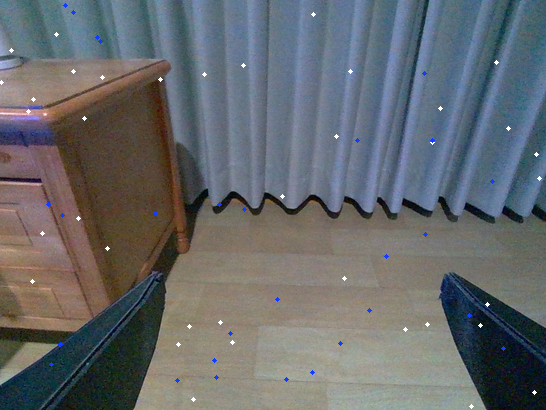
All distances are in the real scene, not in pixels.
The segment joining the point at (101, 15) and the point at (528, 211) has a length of 135 centimeters.
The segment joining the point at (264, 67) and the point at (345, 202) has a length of 57 centimeters.
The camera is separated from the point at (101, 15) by 86 centimeters.
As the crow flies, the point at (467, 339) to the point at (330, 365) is 65 centimeters.
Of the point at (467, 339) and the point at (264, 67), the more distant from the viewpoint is the point at (264, 67).
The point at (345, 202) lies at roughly 124 centimeters from the camera.
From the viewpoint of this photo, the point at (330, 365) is 68 centimeters away.
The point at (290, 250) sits 100 centimeters from the camera.
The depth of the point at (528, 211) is 105 centimeters.
